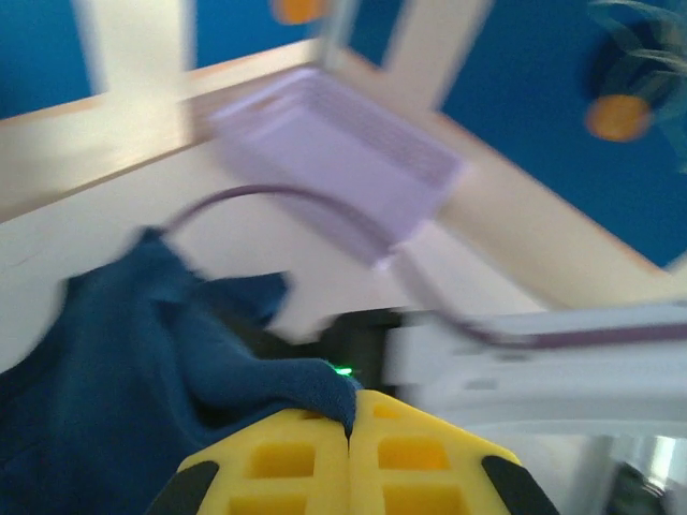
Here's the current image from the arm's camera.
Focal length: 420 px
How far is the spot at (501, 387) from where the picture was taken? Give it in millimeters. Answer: 199 millimeters, roughly.
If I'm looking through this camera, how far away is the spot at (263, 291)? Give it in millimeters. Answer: Its depth is about 519 millimeters.
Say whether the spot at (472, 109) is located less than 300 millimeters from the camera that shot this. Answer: No
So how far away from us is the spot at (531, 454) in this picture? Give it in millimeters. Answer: 504 millimeters from the camera.
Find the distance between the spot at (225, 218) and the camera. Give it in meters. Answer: The depth is 0.602 meters.
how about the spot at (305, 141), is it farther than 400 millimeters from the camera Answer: Yes
